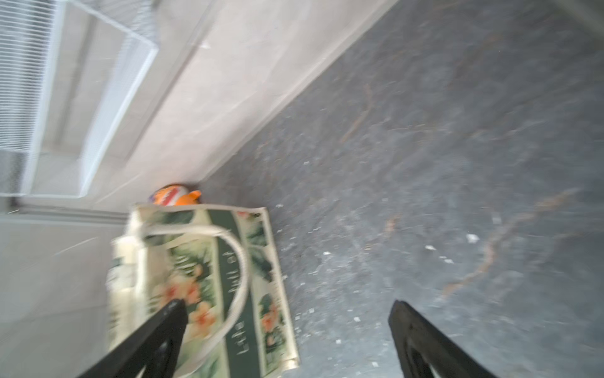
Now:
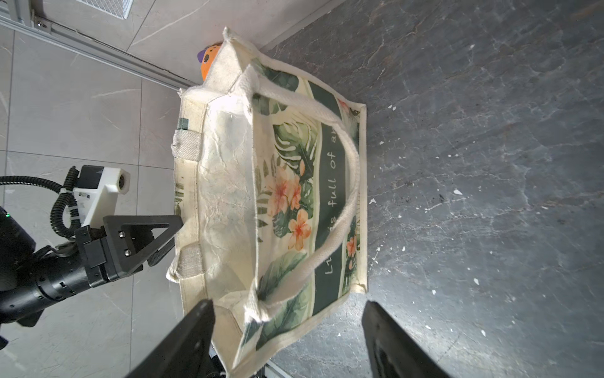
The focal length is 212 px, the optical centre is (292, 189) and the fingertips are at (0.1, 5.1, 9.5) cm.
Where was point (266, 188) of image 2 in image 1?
[156, 294]
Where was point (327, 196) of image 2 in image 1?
[228, 285]
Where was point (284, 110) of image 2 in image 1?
[181, 236]
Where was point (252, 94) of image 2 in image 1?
[144, 237]
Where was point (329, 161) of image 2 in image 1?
[226, 258]
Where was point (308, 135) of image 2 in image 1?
[201, 246]
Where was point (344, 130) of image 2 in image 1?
[230, 235]
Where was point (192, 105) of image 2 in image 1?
[123, 247]
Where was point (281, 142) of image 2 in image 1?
[176, 258]
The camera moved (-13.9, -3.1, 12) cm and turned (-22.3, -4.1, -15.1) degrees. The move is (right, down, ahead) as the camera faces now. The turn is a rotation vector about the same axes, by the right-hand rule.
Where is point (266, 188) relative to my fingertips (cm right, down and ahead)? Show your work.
Same point in image 1: (156, 294)
Lens distortion: small
With the camera's turn undone = (156, 294) rotated by (22.3, 4.1, 15.1) degrees = (176, 171)
Shift in x = 176 - 266 = -90 px
Pixels from centre = 176 - 292 = -116 px
Depth = (focal length * move right - pixels from centre * move ahead) / shift = (212 * (-13.9) - (-116) * 12) / (-90) = (-2946.8 - (-1392)) / (-90) = -1554.8 / (-90) = 17.3 cm
Right of the camera = (x - centre x) * depth / focal length = (266 - 292) * 17.3 / 212 = -2.1 cm
Down from the camera = (y - centre y) * depth / focal length = (188 - 189) * 17.3 / 212 = -0.1 cm
Offset = (right, down, depth) - fingertips = (-2.1, -0.1, 17.3) - (0.1, 5.1, 9.5) = (-2.2, -5.2, 7.8) cm
If I closed now, would that point be between the fingertips? no
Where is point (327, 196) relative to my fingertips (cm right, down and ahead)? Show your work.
Same point in image 1: (228, 285)
Lens distortion: small
With the camera's turn undone = (228, 285) rotated by (22.3, 4.1, 15.1) degrees = (238, 181)
Shift in x = 238 - 327 = -89 px
Pixels from centre = 238 - 292 = -54 px
Depth = (focal length * move right - pixels from centre * move ahead) / shift = (212 * (-13.9) - (-54) * 12) / (-89) = (-2946.8 - (-648)) / (-89) = -2298.8 / (-89) = 25.8 cm
Right of the camera = (x - centre x) * depth / focal length = (327 - 292) * 25.8 / 212 = 4.3 cm
Down from the camera = (y - centre y) * depth / focal length = (196 - 189) * 25.8 / 212 = 0.9 cm
Offset = (right, down, depth) - fingertips = (4.3, 0.9, 25.8) - (0.1, 5.1, 9.5) = (4.2, -4.2, 16.3) cm
If I closed now, would that point be between the fingertips? no
